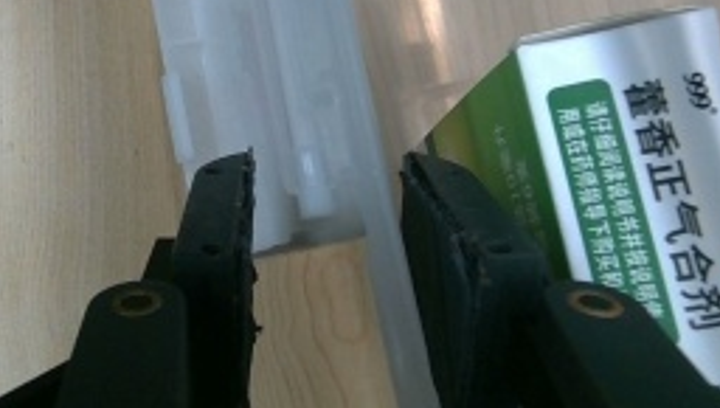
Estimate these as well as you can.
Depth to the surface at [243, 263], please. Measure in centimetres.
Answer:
about 7.7 centimetres
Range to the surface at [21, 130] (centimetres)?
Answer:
about 17.8 centimetres
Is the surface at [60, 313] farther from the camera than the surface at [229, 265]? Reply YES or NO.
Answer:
YES
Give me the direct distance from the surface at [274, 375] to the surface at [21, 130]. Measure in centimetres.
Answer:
about 10.8 centimetres
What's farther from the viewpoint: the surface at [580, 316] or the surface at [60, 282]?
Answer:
the surface at [60, 282]
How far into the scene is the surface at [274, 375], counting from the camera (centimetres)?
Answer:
about 17.8 centimetres
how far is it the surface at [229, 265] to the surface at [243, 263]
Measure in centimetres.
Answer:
about 0.5 centimetres
